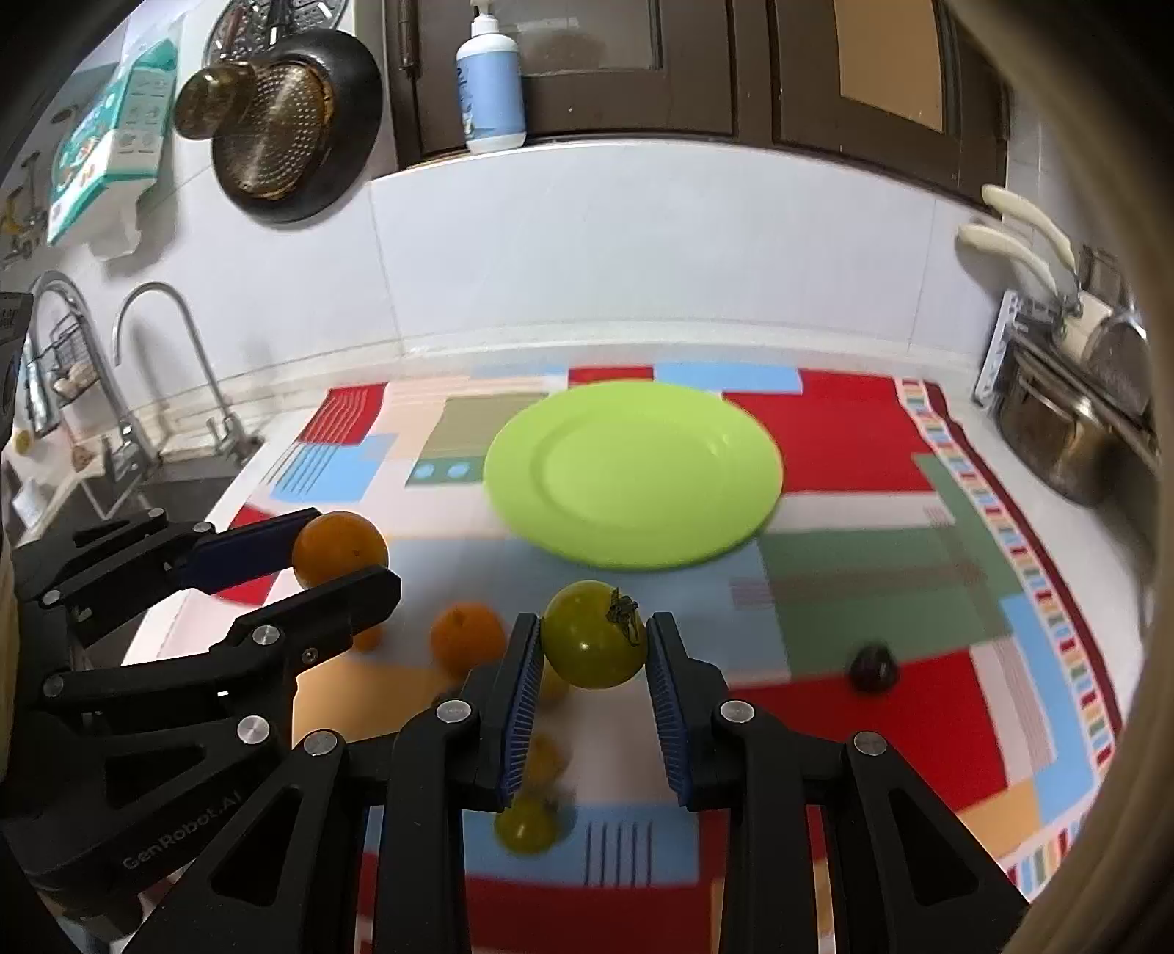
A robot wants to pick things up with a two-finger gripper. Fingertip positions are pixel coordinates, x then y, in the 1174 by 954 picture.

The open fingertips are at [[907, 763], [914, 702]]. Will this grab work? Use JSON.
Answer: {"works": false, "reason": "misses"}

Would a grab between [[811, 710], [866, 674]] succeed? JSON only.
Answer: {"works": false, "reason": "finger_hits_object"}

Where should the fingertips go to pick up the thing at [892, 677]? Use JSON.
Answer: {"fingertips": [[838, 633], [905, 718]]}

